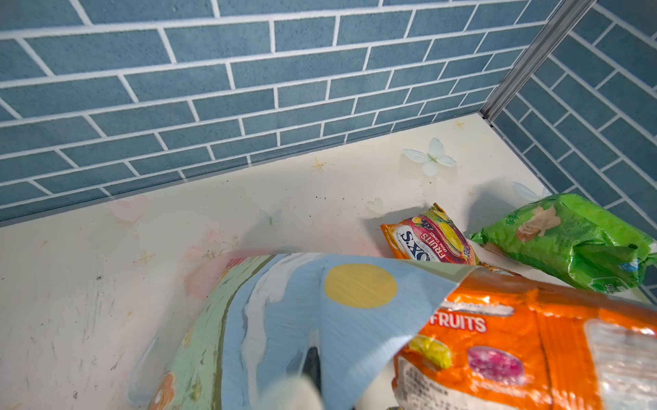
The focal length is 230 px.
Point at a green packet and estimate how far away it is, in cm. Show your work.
Pixel: (562, 235)
Edges: (552, 275), (585, 199)
Span in pixels = sqrt((585 - 552)**2 + (275 - 199)**2) = 83 px
Physical span ~ 11.8 cm
Depth = focal length * physical span / span in pixels = 230 * 11.8 / 83 = 32.7 cm
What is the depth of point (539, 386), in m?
0.078
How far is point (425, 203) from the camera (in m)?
0.451
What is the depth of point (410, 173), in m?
0.483
